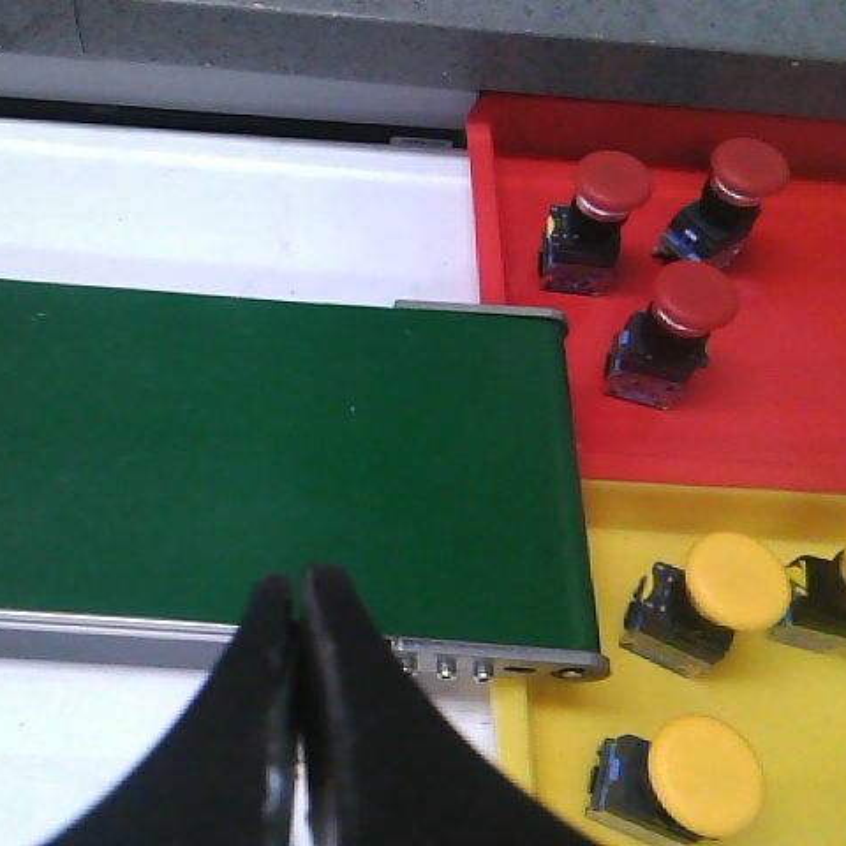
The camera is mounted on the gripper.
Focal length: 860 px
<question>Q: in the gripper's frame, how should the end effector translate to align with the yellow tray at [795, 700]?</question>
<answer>right: 211 millimetres / down: 177 millimetres</answer>
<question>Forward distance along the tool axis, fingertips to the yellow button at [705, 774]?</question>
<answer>123 millimetres</answer>
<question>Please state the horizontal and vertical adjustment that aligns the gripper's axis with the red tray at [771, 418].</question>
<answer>right: 242 millimetres / down: 92 millimetres</answer>
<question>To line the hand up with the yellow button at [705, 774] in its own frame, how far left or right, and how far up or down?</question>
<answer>right: 132 millimetres / down: 142 millimetres</answer>
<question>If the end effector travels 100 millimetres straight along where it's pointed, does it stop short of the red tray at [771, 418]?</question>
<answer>yes</answer>
